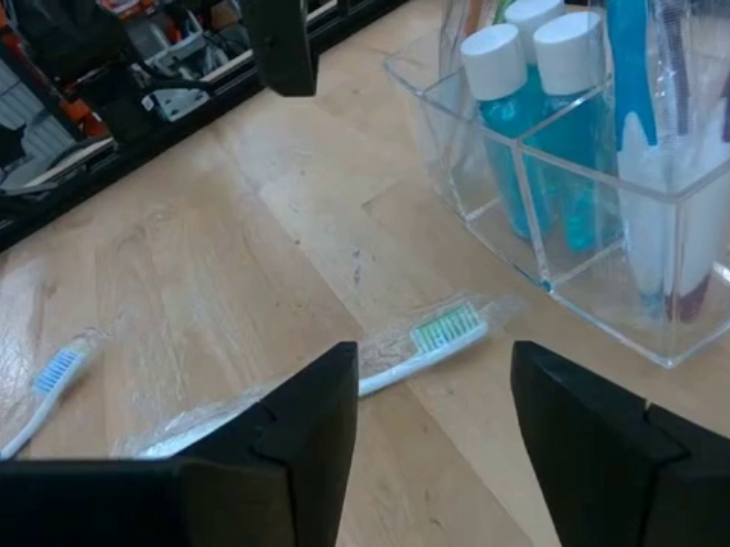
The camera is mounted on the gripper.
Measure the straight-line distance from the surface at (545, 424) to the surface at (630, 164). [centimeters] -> 10.9 cm
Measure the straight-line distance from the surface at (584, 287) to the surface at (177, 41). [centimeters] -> 211.0 cm
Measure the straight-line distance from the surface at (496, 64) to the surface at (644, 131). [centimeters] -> 5.8 cm
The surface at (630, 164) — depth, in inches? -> 6.2 in
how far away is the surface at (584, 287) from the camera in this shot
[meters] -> 0.206 m
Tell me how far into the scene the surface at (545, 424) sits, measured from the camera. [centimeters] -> 8.6 cm
